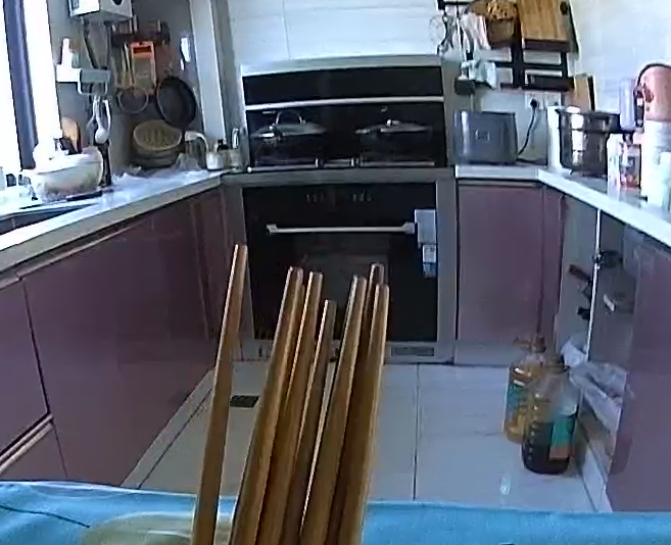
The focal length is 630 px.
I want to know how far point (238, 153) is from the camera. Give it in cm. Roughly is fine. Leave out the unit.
273
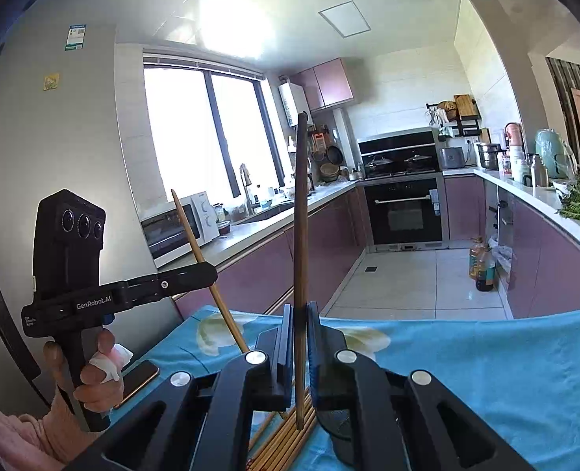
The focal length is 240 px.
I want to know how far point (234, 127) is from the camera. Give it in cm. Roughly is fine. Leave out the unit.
202
